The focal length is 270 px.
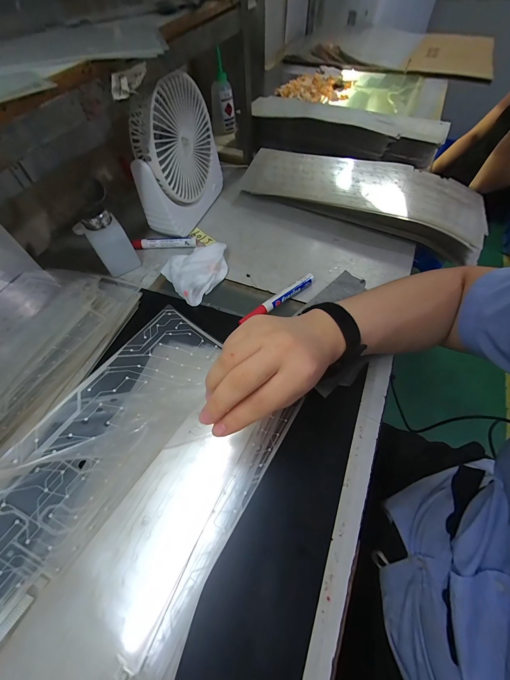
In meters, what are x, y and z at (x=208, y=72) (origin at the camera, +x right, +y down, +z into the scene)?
(-0.110, -0.632, 0.627)

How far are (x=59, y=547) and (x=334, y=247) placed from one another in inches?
20.92

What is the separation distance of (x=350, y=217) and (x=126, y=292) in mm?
403

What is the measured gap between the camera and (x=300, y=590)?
232mm

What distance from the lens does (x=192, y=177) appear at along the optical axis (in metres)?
0.462

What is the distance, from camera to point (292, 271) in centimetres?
44.4

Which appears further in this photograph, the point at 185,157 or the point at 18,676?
the point at 185,157

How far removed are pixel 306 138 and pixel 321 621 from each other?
0.797m

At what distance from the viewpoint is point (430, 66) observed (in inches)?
50.40

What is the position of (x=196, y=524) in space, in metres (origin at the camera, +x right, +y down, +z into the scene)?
(-0.058, 0.180, 0.259)

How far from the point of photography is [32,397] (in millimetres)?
312

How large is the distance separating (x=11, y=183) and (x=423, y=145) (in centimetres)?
76.7

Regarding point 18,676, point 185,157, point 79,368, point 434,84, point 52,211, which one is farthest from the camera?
point 434,84

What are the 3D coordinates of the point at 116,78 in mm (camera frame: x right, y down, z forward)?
(-142, -267, 271)

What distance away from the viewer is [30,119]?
0.217 meters

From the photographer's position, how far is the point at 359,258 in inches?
18.00

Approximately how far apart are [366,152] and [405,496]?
65.1cm

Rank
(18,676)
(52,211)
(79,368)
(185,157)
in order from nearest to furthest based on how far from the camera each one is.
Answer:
1. (18,676)
2. (79,368)
3. (185,157)
4. (52,211)

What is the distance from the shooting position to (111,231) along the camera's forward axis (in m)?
0.404

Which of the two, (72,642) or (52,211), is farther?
(52,211)

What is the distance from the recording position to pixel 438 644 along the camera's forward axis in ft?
0.973

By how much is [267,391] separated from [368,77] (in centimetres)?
145.1
